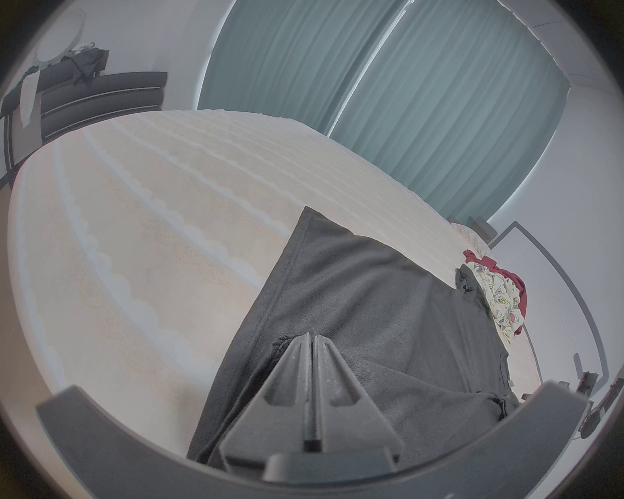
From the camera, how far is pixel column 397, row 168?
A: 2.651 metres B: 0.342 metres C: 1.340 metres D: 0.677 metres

C

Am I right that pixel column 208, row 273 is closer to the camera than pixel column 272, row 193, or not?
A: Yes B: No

A

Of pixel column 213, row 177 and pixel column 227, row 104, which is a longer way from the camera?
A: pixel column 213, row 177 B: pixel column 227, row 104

B

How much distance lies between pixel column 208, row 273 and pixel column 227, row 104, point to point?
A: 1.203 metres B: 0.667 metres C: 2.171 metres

C

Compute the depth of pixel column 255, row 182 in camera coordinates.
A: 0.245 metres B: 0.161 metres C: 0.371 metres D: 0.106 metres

A

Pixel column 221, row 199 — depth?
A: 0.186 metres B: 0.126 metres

A

